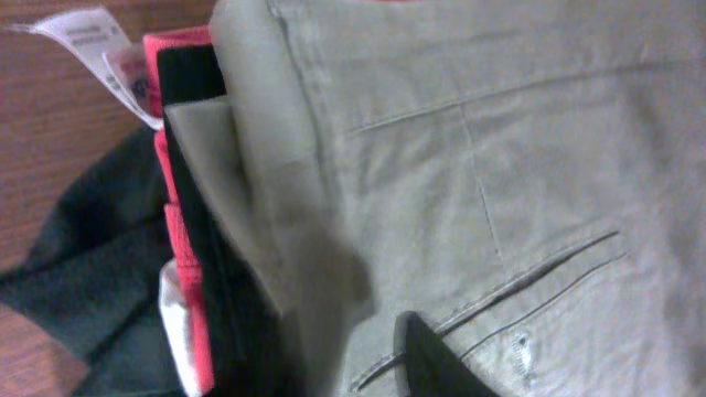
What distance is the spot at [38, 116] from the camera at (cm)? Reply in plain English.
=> 11.8 centimeters from the camera.
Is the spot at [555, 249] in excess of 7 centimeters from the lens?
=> yes
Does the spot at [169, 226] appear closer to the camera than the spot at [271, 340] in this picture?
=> no
